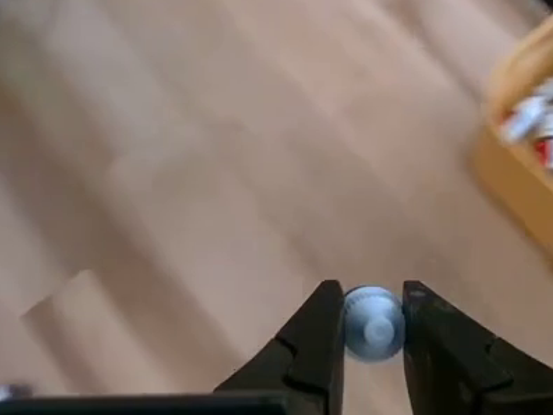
What's the range from the camera to the point at (357, 308)? Use centimetres. Digits only.
9.8
Note to self: check how much farther the point at (145, 144) is from the camera than the point at (415, 315). Use centimetres. Digits only.
22.7
what depth is the point at (532, 148) at
Use centimetres. Digits only.
27.5
